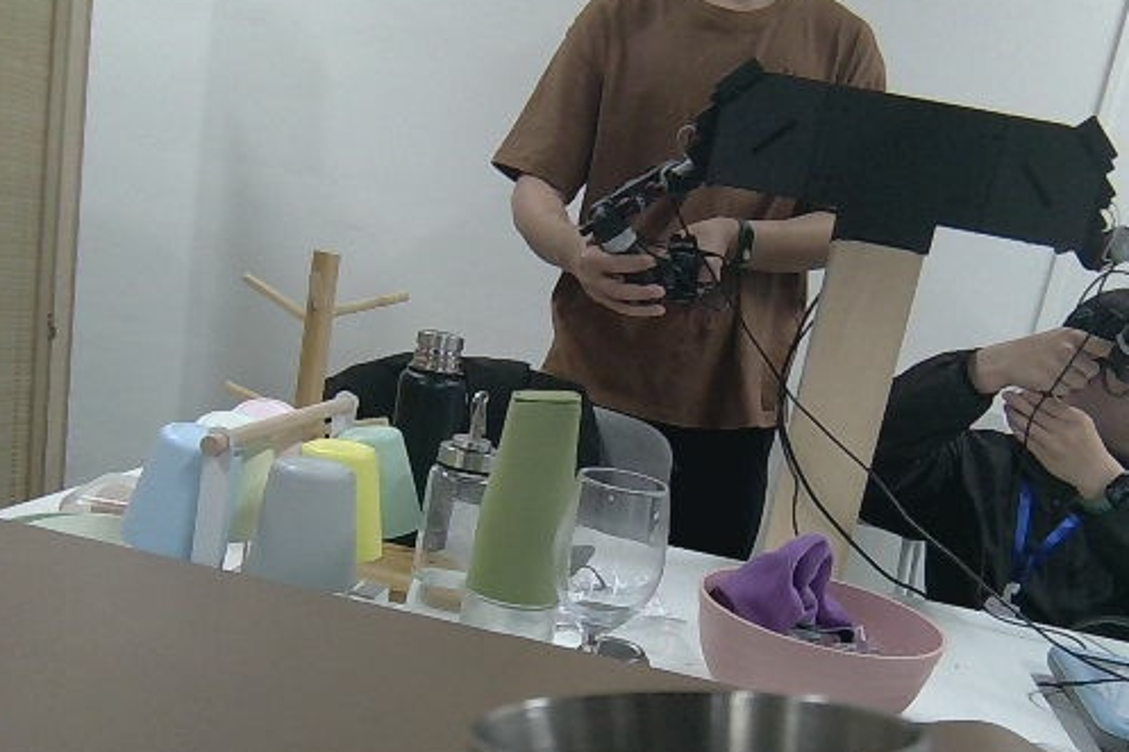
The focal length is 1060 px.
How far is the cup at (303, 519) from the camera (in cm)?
70.3
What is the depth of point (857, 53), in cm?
138.5
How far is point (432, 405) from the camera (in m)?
1.06
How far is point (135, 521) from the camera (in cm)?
73.9
